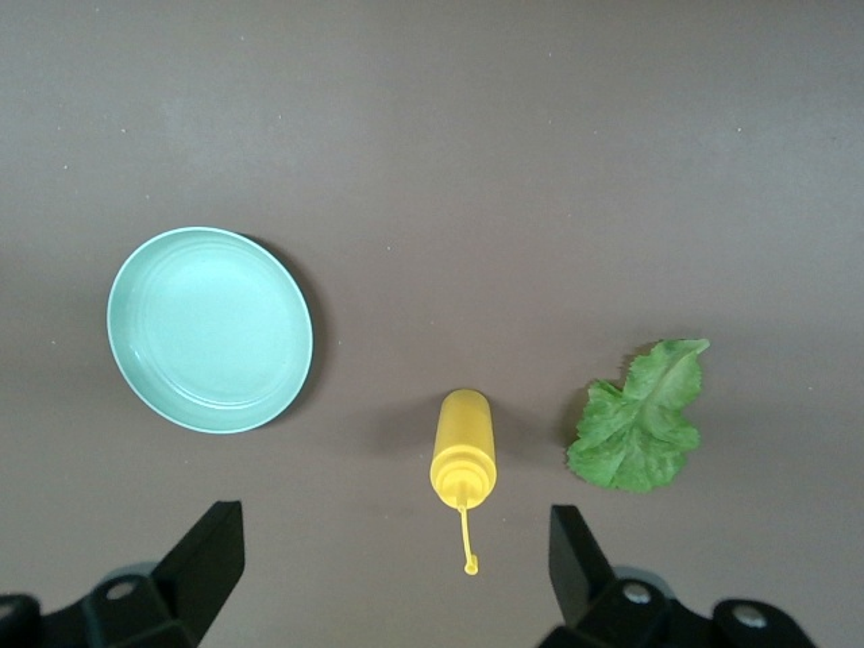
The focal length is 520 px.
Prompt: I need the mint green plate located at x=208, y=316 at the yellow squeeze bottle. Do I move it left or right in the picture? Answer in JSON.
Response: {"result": "right"}

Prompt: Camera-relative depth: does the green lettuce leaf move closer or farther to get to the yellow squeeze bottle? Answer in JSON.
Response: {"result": "closer"}

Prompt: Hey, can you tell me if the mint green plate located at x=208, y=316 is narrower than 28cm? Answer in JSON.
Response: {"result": true}

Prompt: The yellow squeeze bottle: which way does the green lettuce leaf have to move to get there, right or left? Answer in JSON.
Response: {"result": "left"}

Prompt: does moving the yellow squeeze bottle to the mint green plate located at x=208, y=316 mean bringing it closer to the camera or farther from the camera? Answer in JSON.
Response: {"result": "farther"}

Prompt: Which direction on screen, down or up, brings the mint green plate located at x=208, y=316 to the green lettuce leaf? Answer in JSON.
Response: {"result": "down"}

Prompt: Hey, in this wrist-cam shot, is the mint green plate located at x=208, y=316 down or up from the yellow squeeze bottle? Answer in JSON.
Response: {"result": "up"}

